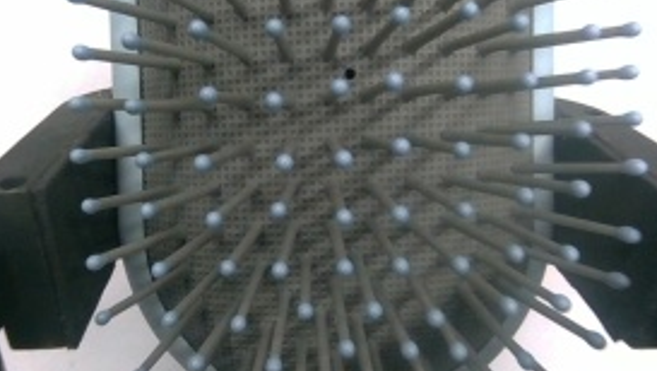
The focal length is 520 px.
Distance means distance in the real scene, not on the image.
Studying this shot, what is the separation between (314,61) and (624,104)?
0.135 metres

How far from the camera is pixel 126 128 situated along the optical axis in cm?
8.9

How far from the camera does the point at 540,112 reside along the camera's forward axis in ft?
0.321

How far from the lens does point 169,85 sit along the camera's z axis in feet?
0.300

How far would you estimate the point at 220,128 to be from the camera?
91 mm

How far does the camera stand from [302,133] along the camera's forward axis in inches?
3.63

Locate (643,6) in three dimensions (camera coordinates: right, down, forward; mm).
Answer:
(113, -64, 188)

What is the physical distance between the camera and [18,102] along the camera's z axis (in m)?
0.159

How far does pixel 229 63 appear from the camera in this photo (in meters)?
0.091

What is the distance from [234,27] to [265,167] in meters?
0.025

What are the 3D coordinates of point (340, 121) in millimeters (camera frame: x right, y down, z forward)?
(2, -11, 93)

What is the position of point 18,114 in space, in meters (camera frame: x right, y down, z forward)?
(-0.098, -0.022, 0.158)

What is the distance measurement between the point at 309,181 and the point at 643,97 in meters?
0.143

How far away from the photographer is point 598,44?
0.182 metres

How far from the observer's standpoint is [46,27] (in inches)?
6.57
